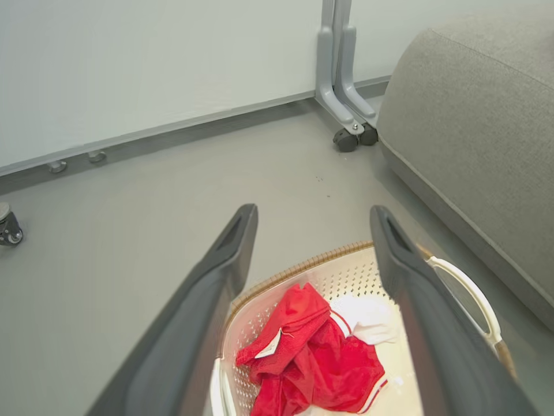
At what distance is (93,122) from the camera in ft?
2.164

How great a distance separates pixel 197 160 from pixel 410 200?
1.789 feet

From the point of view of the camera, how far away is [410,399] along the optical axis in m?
0.380

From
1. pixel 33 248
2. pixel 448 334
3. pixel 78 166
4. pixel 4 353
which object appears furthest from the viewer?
pixel 78 166

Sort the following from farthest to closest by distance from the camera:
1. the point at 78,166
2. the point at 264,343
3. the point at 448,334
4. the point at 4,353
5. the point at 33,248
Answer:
1. the point at 78,166
2. the point at 33,248
3. the point at 4,353
4. the point at 264,343
5. the point at 448,334

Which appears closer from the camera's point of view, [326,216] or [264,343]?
[264,343]

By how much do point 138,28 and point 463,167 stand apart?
0.648 metres

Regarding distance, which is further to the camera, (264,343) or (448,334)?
(264,343)

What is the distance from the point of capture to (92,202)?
68.4 centimetres

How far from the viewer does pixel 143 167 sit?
753mm

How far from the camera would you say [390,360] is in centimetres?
41.8

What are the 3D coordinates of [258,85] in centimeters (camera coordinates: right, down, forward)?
(-4.6, -31.3, 74.4)

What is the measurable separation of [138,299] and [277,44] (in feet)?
2.086

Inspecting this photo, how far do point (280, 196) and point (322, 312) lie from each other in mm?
364

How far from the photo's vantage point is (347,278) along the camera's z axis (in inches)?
16.68

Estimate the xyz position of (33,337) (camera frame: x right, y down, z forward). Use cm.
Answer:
(-41.5, 22.0, 49.3)

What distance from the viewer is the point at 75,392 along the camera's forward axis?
0.437m

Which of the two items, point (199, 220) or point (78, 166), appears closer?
point (199, 220)

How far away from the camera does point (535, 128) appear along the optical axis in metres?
0.319

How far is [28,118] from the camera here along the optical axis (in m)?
0.607

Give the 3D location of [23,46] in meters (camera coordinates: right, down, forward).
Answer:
(-0.448, -0.285, 0.527)

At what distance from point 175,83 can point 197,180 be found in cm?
22.2

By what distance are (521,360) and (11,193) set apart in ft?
3.710
